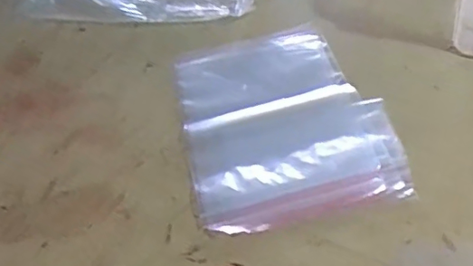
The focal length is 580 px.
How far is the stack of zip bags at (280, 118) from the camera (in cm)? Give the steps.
Opposite edges: (190, 176), (394, 130)
True size ≈ 16.8 cm
Size in pixels = √((394 − 190)² + (176 − 130)²) = 209 px
Distance = focal length × true size ÷ size in pixels = 580 × 16.8 ÷ 209 = 46.6 cm
